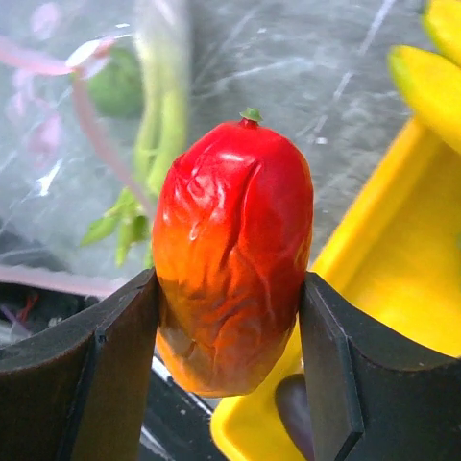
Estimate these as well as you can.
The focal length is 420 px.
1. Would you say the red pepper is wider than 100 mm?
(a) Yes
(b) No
b
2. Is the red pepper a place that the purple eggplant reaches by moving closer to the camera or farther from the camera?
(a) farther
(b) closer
b
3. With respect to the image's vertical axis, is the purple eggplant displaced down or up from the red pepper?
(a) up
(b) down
b
